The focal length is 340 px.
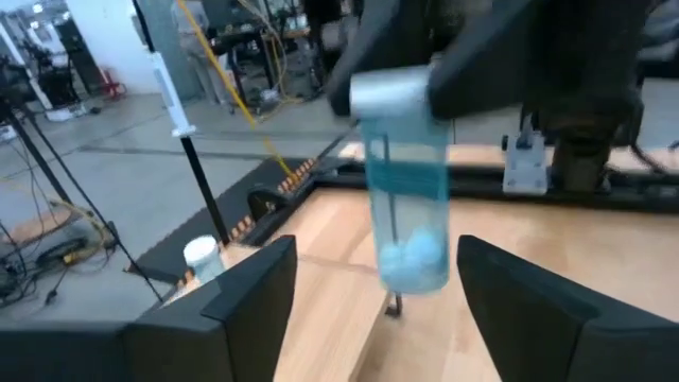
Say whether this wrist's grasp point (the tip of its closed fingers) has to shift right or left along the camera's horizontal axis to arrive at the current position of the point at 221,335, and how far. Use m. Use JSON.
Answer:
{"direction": "left", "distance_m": 0.031}

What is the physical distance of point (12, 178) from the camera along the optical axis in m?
3.216

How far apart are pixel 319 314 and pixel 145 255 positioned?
6.772ft

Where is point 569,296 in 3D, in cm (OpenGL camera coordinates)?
(4.4, -2.0, -6.6)

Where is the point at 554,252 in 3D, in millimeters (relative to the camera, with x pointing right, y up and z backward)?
(221, -60, -355)

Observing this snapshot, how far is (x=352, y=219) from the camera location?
0.472 m

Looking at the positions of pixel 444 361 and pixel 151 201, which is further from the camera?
pixel 151 201

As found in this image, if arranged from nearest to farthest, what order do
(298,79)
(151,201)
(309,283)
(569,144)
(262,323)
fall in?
1. (262,323)
2. (309,283)
3. (569,144)
4. (151,201)
5. (298,79)

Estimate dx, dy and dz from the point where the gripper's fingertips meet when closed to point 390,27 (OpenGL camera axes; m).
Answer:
(0.006, 0.074, -0.002)

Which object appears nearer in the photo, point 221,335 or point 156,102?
point 221,335

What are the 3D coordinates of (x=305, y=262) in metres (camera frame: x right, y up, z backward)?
(-0.037, -0.067, -0.338)

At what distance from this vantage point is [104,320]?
5.185 feet

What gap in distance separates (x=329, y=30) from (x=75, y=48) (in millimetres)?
6378

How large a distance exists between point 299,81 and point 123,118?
8.576 ft

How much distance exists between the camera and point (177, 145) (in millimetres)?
3694

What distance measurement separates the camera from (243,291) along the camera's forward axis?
6.9cm

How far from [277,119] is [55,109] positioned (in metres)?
3.462

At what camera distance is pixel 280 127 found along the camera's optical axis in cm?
360.5

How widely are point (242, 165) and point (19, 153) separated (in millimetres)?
2523

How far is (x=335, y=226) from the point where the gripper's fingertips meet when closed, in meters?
0.356

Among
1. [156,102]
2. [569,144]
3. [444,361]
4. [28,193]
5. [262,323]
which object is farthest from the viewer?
[156,102]

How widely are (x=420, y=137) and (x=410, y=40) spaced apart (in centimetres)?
5.6

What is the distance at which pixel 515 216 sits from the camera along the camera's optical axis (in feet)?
1.362

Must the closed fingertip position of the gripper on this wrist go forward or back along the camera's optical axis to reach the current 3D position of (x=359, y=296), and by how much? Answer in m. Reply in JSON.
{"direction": "forward", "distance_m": 0.179}

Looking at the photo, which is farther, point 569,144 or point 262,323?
point 569,144

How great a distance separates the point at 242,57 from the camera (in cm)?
419.1

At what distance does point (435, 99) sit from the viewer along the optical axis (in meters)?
0.078
